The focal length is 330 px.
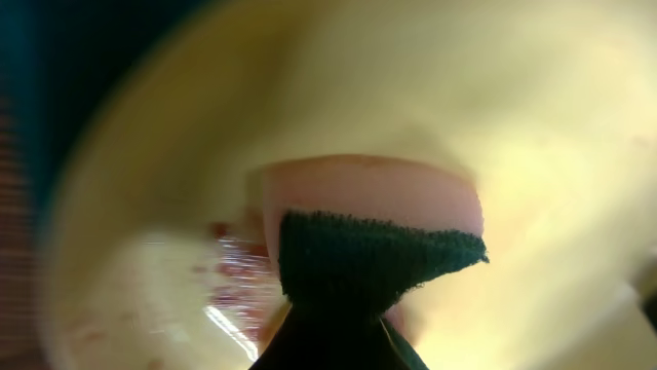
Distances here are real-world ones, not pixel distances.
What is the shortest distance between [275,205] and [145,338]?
6.0cm

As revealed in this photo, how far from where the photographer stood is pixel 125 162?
71 mm

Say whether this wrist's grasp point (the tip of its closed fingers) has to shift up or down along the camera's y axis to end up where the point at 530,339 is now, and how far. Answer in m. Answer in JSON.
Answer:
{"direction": "down", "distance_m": 0.026}

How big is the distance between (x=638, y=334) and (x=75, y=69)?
0.619 feet

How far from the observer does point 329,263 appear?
0.249 ft

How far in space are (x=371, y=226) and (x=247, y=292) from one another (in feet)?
0.136

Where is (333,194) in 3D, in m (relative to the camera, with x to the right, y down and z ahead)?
(0.001, 0.002, 0.077)

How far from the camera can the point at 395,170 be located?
8.0 cm

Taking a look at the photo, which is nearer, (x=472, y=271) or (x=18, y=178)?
(x=18, y=178)

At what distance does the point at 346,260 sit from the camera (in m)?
0.076

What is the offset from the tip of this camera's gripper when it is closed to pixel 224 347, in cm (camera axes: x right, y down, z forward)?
(-3.2, 1.7, 0.9)

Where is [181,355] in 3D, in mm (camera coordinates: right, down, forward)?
(-46, 53, 103)

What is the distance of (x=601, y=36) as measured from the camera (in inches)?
2.81

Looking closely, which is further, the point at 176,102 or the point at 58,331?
the point at 58,331

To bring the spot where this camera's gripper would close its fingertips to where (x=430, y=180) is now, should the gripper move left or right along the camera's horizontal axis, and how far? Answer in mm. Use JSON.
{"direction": "right", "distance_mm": 26}

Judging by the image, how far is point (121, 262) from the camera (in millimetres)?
83

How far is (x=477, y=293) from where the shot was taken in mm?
110

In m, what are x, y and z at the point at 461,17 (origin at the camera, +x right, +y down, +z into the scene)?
(0.027, -0.034, 0.067)

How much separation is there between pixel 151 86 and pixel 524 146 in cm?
8.6

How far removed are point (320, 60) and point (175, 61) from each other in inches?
1.09

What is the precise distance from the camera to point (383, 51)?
2.63 inches

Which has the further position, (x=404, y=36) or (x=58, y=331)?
(x=58, y=331)

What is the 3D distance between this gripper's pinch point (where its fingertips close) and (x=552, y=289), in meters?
0.081

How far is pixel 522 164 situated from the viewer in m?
0.086

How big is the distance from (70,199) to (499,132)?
100 mm
